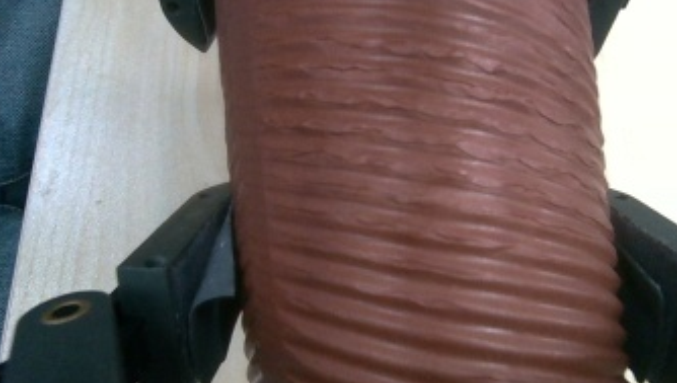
1. the depth at the ribbed wall seen at <424, 185>?
(1) 0.05 metres (2) 0.09 metres
(1)
2. If you measured straight from the ribbed wall seen at <424, 185> to the point at <211, 349> with a ruler, what would you get?
(1) 0.09 metres (2) 0.04 metres
(2)
3. Could you figure out which of the point at <122, 309> and the point at <153, 167> is farther away?
(1) the point at <153, 167> (2) the point at <122, 309>
(1)
